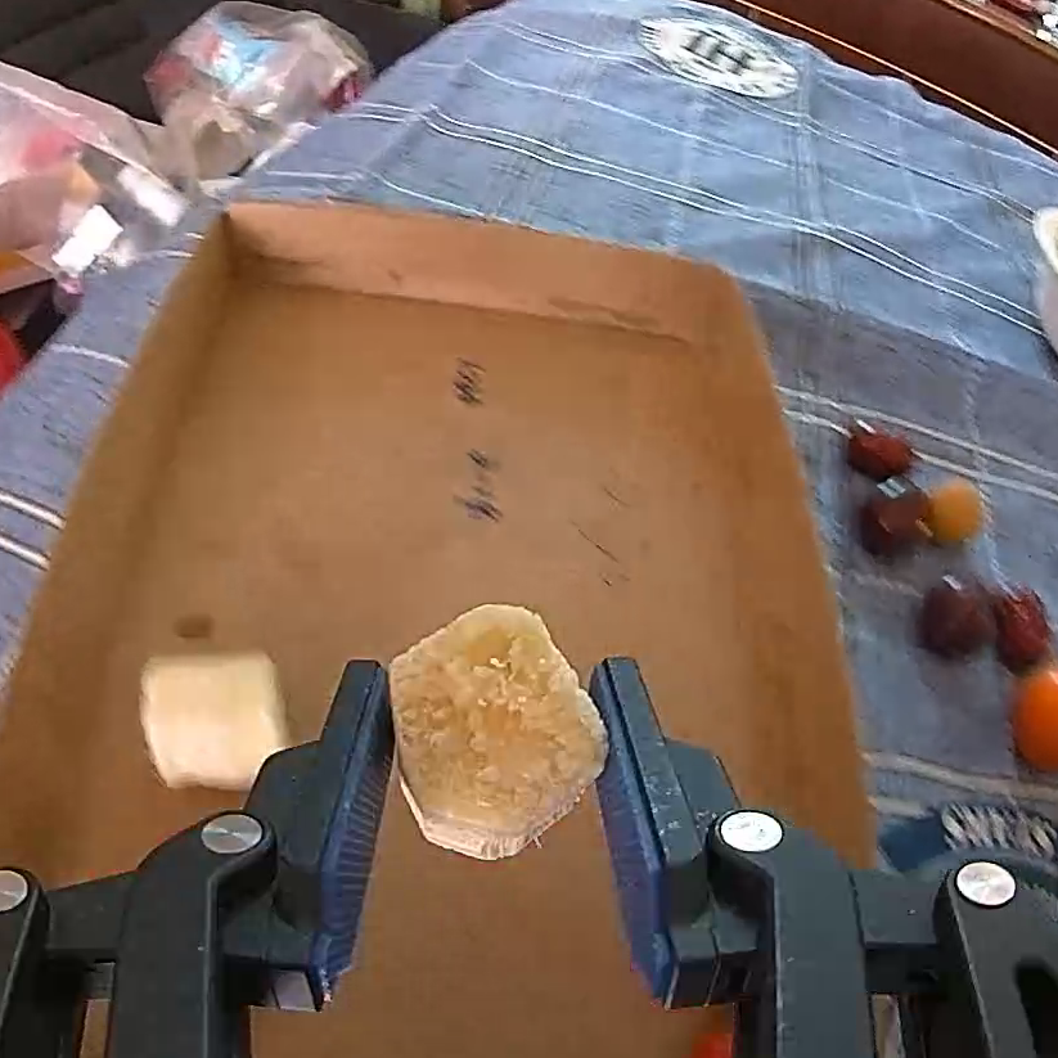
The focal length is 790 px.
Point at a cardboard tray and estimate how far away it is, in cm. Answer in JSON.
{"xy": [373, 427], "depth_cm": 26.4}
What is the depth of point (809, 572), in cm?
21.6
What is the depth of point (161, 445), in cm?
23.9
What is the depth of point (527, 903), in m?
0.176
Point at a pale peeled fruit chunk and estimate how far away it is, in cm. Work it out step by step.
Location: (495, 723)
Edge pixels: (401, 787), (577, 681)
Span in pixels = sqrt((577 - 401)^2 + (787 - 681)^2) = 205 px
Real span ≈ 2.7 cm
Distance = focal length * real span / span in pixels = 790 * 2.7 / 205 = 10.4 cm
